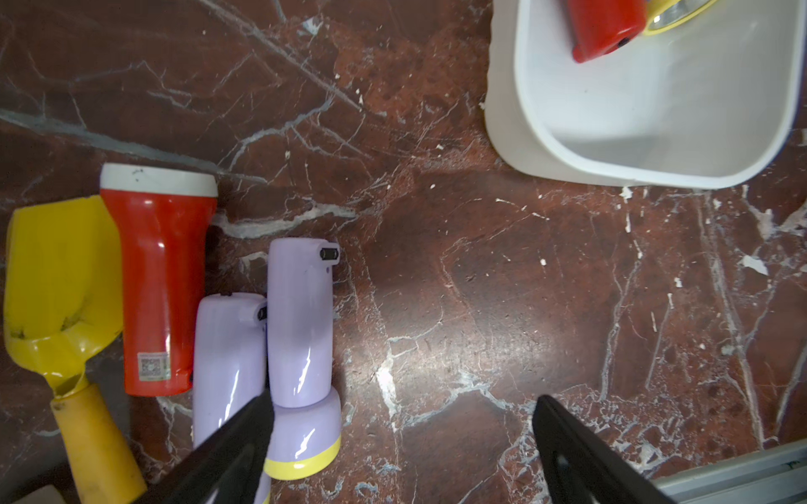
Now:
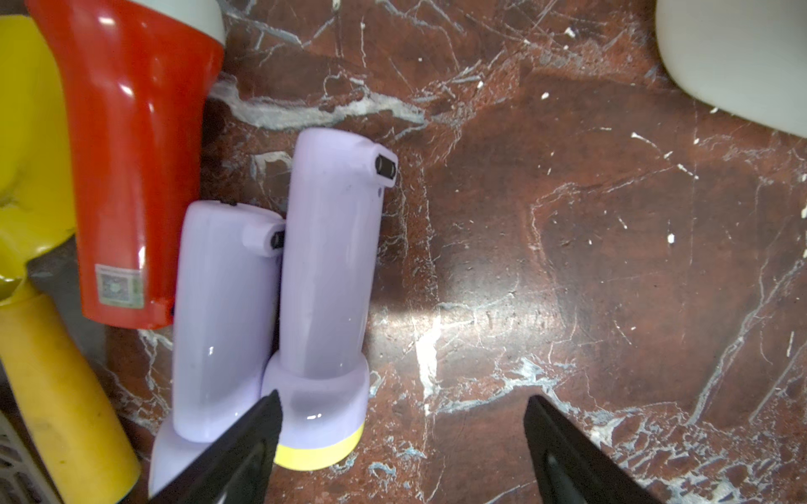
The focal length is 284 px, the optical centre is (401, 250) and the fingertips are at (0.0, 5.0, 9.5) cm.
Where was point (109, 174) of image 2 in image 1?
[147, 293]
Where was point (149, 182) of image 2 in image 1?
[173, 292]
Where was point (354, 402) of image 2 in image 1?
[329, 423]
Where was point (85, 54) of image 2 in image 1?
[135, 225]
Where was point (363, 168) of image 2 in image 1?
[313, 258]
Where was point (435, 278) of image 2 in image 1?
[382, 320]
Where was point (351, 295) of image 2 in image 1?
[317, 343]
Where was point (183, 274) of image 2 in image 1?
[198, 349]
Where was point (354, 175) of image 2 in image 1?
[307, 263]
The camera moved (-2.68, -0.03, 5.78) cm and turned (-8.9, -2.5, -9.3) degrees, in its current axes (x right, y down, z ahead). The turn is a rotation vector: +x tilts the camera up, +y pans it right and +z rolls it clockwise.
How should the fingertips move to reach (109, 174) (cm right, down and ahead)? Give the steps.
Same point in image 1: (147, 293)
Lens distortion: small
Corrected for the turn = (147, 293) rotated by (8.9, 2.5, 9.3) degrees = (169, 209)
Disparity in x = 169 − 109 = 60 px
Pixels from centre = 169 − 401 = -232 px
Depth = (focal length × move right − pixels from centre × move ahead) / disparity = (284 × (-2.68) − (-232) × 5.78) / 60 = (-761.12 − (-1340.96)) / 60 = 579.84 / 60 = 9.7 cm
Right of the camera ≈ -10.1 cm
Down from the camera ≈ -2.4 cm
Offset = (right, down, depth) − fingertips = (-10.1, -2.4, 9.7) − (0.0, 5.0, 9.5) = (-10.1, -7.4, 0.2) cm
Between the fingers? no
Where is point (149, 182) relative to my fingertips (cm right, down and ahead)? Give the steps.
Same point in image 1: (173, 292)
Lens distortion: small
Corrected for the turn = (173, 292) rotated by (8.9, 2.5, 9.3) degrees = (193, 212)
Disparity in x = 193 − 149 = 44 px
Pixels from centre = 193 − 401 = -208 px
Depth = (focal length × move right − pixels from centre × move ahead) / disparity = (284 × (-2.68) − (-208) × 5.78) / 44 = (-761.12 − (-1202.24)) / 44 = 441.12 / 44 = 10.0 cm
Right of the camera ≈ -8.9 cm
Down from the camera ≈ -2.2 cm
Offset = (right, down, depth) − fingertips = (-8.9, -2.2, 10.0) − (0.0, 5.0, 9.5) = (-8.9, -7.2, 0.5) cm
Between the fingers? no
